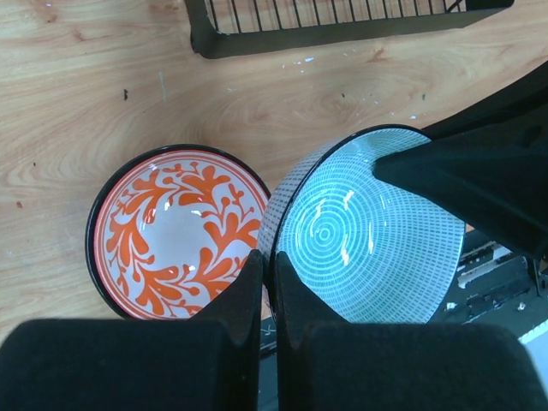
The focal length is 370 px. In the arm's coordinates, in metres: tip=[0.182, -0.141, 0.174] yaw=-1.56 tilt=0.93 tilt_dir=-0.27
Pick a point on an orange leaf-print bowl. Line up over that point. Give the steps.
Orange leaf-print bowl: at (177, 211)
Going straight down, the gripper lands at: (205, 232)
Offset right in the image ≈ -0.022 m
Offset up in the image ≈ 0.015 m
Image right, in the arm's axes = (cos(yaw), sin(yaw)) = (cos(-1.56), sin(-1.56)) = (0.011, -1.000)
Image up, in the arm's axes = (-sin(yaw), cos(yaw)) = (1.000, 0.011)
Move = offset right × image right + offset up × image up = -0.022 × (0.011, -1.000) + 0.015 × (1.000, 0.011) = (0.015, 0.022) m
New position = tip + move = (0.182, -0.141) + (0.015, 0.022) = (0.197, -0.119) m
Distance to move = √(0.015² + 0.022²) = 0.027 m
Lined up already (within 0.02 m)? 0.027 ≥ 0.02, so no
